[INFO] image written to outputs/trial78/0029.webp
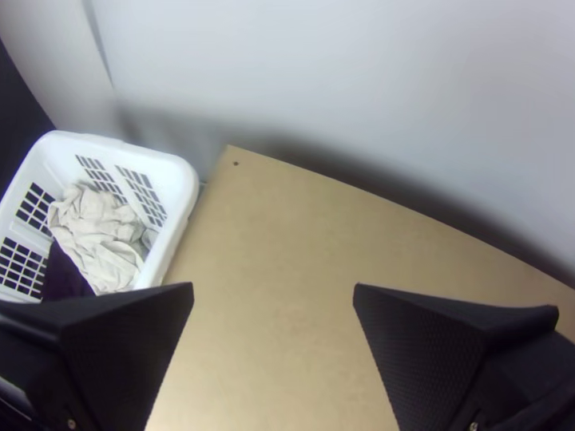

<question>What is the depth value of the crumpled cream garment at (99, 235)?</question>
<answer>45.9 cm</answer>
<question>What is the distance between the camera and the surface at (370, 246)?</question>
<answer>34.9 cm</answer>
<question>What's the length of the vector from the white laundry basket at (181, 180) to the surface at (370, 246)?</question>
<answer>25.4 cm</answer>
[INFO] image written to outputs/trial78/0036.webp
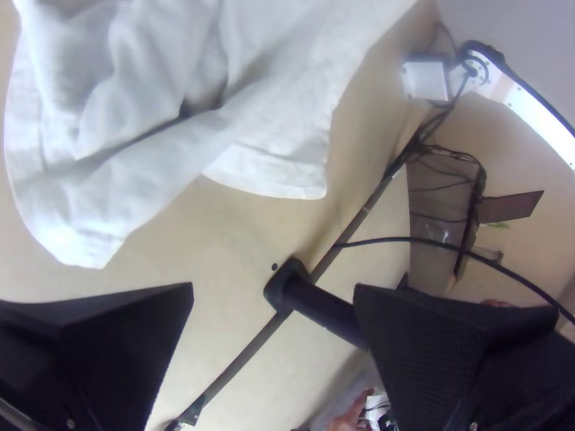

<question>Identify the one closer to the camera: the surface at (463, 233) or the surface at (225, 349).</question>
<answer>the surface at (225, 349)</answer>
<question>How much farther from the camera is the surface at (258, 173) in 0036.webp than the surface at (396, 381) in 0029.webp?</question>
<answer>11.8 cm</answer>
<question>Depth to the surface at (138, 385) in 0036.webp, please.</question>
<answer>6.0 cm</answer>
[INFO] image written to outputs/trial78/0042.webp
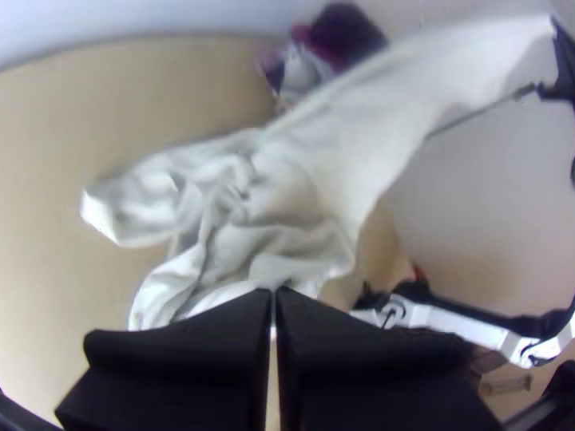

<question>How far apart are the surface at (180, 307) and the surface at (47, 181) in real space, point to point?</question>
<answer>23.7 cm</answer>
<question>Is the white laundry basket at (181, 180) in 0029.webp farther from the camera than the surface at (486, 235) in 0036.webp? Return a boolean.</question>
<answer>false</answer>
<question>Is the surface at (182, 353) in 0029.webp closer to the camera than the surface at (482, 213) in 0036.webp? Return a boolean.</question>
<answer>true</answer>
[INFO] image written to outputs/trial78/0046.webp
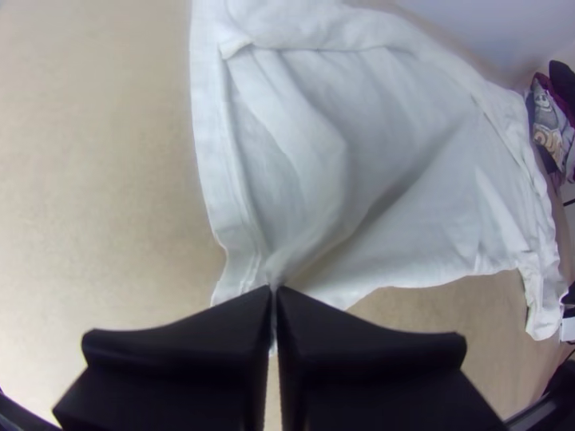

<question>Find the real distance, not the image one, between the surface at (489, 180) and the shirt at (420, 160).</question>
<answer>13.5 cm</answer>
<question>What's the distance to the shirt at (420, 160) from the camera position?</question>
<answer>22.3 cm</answer>
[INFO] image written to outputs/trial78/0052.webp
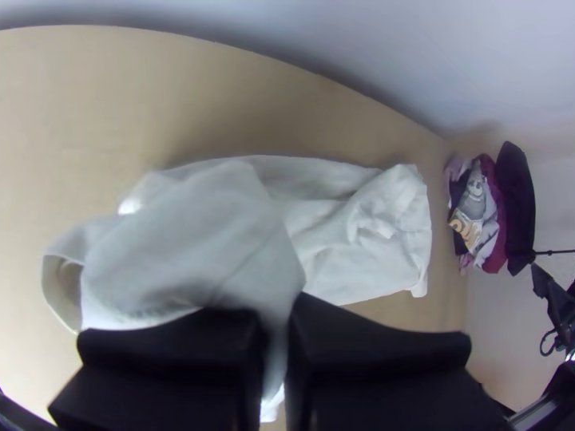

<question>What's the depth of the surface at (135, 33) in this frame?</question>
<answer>21.0 cm</answer>
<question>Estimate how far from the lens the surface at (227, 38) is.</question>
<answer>38.6 cm</answer>
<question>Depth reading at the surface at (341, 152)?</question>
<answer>37.3 cm</answer>
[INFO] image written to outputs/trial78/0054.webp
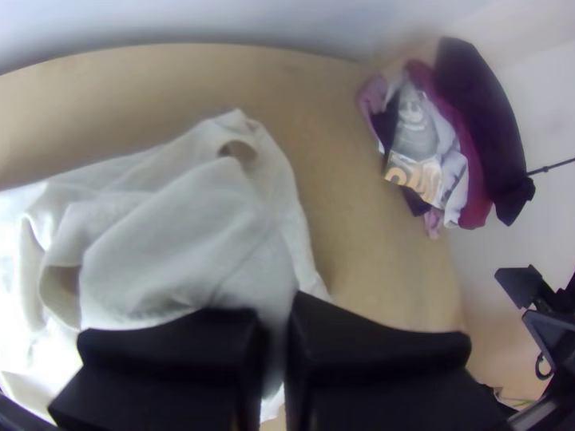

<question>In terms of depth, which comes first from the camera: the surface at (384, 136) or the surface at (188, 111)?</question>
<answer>the surface at (188, 111)</answer>
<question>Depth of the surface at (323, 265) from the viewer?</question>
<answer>31.4 cm</answer>
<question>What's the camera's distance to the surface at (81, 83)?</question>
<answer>18.7 cm</answer>
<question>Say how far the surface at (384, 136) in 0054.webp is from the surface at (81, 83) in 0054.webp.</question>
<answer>43.2 cm</answer>
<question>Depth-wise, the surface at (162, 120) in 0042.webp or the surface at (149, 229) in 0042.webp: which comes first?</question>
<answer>the surface at (149, 229) in 0042.webp</answer>
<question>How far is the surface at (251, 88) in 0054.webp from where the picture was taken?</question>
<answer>30.9 cm</answer>
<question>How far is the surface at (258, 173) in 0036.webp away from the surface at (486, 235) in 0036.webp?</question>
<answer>269.0 cm</answer>
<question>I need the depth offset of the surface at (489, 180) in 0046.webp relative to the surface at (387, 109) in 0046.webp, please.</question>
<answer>5.1 cm</answer>
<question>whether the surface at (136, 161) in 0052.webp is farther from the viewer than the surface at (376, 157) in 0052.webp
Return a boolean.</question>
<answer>false</answer>
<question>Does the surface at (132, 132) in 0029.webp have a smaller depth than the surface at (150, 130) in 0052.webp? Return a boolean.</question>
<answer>false</answer>
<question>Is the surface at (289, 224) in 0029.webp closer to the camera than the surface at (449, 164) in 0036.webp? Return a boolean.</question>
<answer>true</answer>
